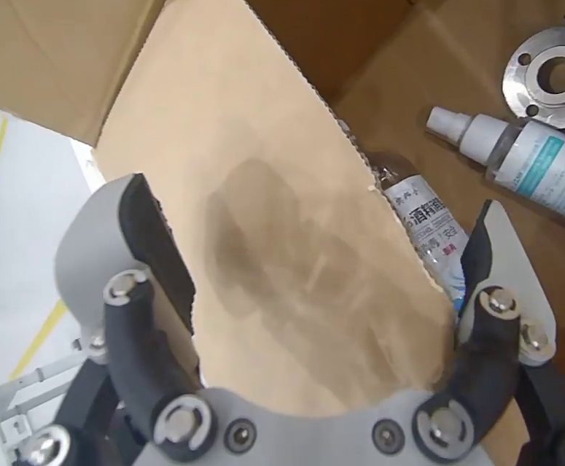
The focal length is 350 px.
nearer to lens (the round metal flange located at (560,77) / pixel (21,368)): round metal flange located at (560,77)
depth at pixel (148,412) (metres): 0.068
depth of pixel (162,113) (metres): 0.158
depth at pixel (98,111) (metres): 0.190
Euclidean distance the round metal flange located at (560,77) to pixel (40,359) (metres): 3.528
